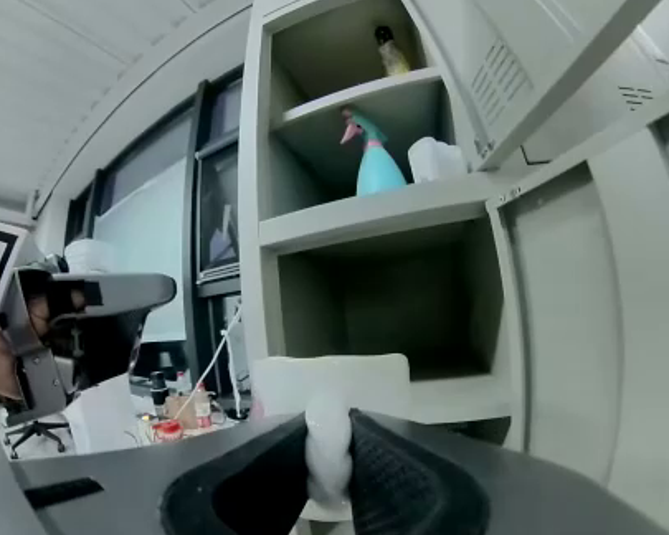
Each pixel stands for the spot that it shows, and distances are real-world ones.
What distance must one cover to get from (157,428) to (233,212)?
120.6 centimetres

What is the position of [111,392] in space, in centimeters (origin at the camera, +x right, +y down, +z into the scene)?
(-109.6, 59.1, 88.0)

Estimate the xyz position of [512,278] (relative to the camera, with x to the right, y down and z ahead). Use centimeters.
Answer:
(15.9, 0.7, 19.5)

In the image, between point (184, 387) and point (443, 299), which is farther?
point (184, 387)

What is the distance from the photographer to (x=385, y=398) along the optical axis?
4.46 inches

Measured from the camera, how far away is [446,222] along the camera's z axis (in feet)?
0.78

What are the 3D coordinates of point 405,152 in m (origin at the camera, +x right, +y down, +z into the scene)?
(0.151, -0.247, 0.502)

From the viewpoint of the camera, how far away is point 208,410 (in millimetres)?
893

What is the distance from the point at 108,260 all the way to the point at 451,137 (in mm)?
1579

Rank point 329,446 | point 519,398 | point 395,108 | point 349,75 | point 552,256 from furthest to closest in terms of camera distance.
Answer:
point 349,75 > point 395,108 > point 519,398 > point 552,256 > point 329,446

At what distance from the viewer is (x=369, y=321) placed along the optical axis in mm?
626

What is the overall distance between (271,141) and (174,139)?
197.1cm

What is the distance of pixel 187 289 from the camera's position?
1.24m

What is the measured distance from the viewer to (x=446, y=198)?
219 millimetres

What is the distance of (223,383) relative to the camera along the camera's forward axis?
3.957 feet

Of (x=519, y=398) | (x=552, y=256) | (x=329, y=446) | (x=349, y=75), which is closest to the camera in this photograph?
(x=329, y=446)

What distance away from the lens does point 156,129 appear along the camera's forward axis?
1.82m

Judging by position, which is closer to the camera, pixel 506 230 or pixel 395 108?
pixel 506 230

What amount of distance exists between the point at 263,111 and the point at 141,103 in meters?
2.26

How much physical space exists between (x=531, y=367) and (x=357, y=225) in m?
0.21

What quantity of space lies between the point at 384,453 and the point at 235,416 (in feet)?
3.91

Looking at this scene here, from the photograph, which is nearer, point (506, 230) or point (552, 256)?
point (552, 256)

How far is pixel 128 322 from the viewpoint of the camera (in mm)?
184
